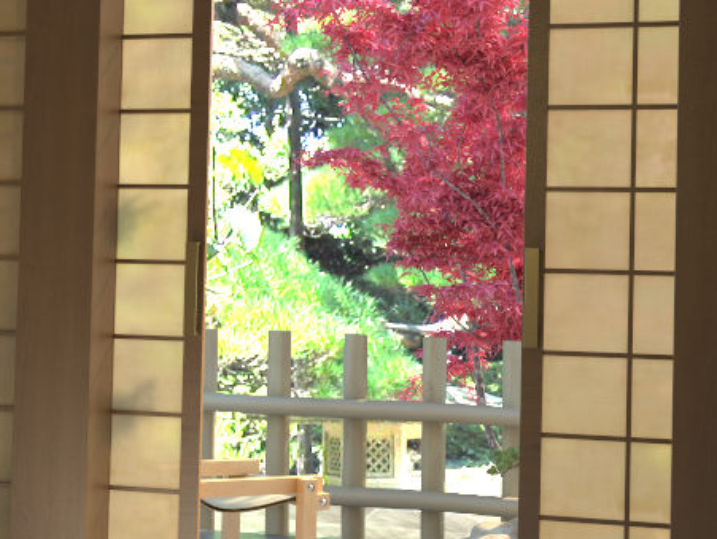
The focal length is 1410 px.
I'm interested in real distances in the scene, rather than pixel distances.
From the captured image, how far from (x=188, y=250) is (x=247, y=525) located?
376 cm

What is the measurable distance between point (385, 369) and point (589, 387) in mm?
6307

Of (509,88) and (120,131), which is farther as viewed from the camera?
(509,88)

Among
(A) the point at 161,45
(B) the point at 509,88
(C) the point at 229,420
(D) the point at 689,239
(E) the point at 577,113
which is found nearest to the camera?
(D) the point at 689,239

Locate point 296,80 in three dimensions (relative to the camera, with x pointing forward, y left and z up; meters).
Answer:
(10.61, 0.47, 1.43)

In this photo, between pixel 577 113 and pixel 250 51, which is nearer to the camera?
pixel 577 113

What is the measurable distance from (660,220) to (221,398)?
11.1ft

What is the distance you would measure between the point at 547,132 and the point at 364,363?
117 inches

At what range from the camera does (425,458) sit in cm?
702

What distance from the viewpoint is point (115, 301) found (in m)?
4.66

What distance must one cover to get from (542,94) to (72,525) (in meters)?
2.00

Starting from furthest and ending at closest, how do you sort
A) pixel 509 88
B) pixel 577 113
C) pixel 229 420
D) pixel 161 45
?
pixel 229 420
pixel 509 88
pixel 161 45
pixel 577 113

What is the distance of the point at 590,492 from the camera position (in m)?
4.32

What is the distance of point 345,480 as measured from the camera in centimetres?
712

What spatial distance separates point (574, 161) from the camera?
4.34 m

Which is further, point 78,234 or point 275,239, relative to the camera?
point 275,239

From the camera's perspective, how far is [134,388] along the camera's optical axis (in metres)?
4.64

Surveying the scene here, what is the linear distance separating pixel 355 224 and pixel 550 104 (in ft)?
20.6

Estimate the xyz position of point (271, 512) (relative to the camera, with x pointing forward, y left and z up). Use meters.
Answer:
(7.20, 0.45, -1.24)

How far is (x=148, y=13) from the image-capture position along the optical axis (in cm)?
465

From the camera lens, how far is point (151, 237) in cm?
463

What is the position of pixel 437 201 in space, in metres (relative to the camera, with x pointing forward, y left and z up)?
(7.53, -0.42, 0.36)

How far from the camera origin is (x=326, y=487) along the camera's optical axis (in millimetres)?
7052
